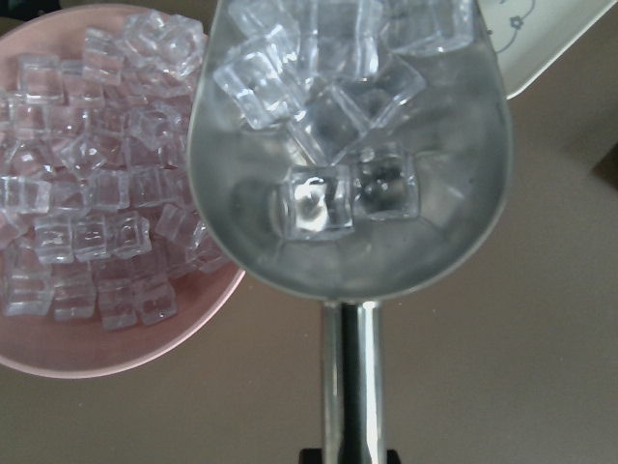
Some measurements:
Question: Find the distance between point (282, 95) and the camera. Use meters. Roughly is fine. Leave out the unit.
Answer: 0.14

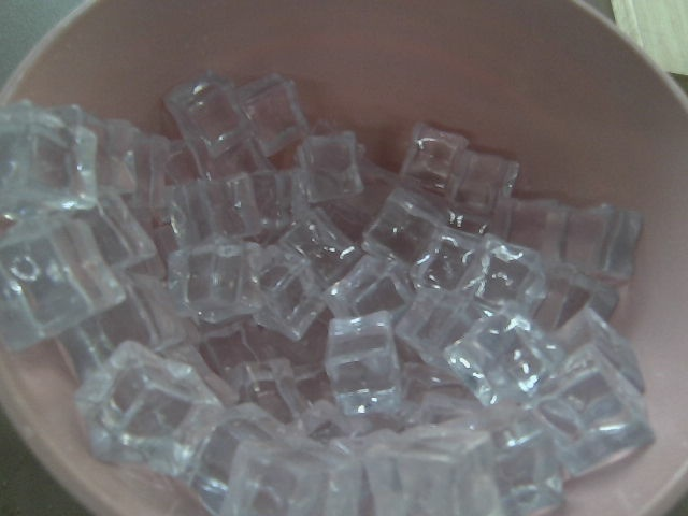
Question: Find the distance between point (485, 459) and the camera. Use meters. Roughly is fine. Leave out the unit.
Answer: 0.11

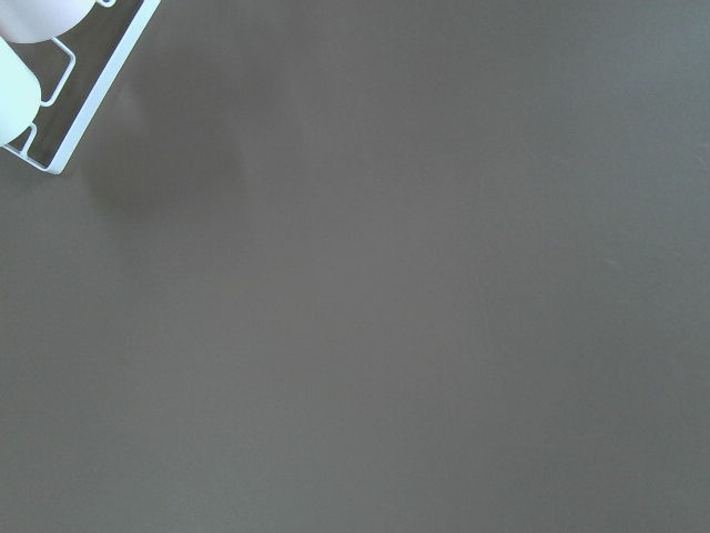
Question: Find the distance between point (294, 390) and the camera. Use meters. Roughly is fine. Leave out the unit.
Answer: 0.37

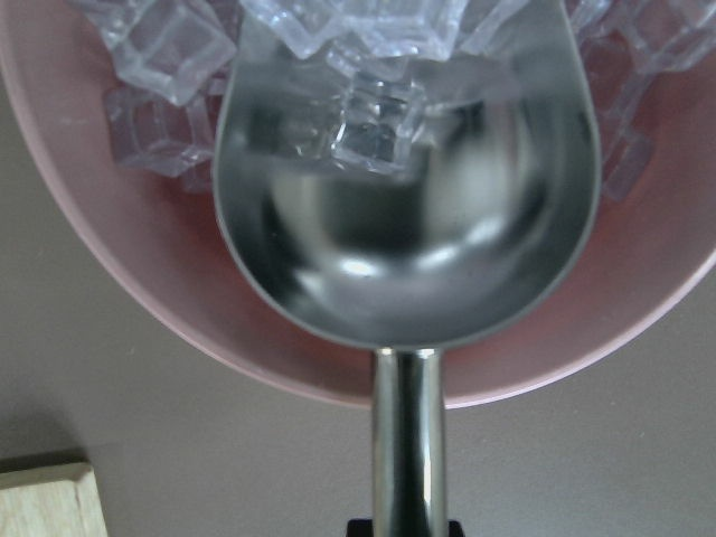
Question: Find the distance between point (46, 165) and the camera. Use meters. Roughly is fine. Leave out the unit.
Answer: 0.14

